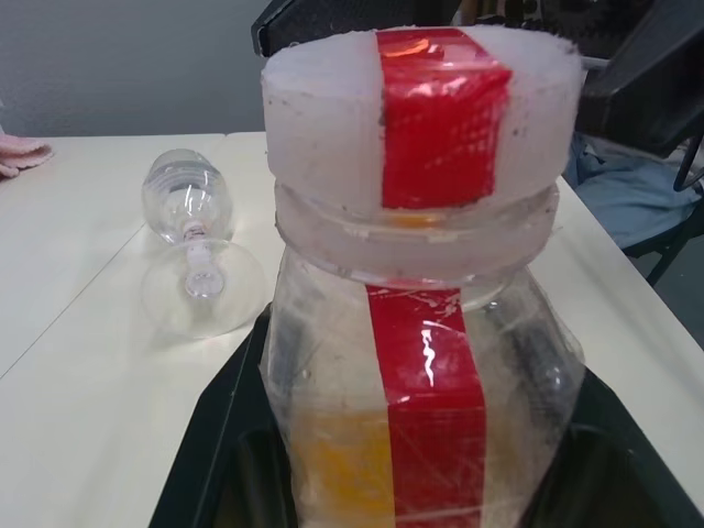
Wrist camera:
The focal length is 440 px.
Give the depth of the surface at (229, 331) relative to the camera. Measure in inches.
Estimated at 11.0 inches.
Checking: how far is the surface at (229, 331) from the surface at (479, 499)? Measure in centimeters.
About 24.0 centimeters.
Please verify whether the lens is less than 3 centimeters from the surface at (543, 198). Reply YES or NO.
NO
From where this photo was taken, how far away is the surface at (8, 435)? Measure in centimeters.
22.3 centimeters.
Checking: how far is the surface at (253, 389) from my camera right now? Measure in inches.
About 2.5 inches from the camera.
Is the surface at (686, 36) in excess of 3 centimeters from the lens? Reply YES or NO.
YES
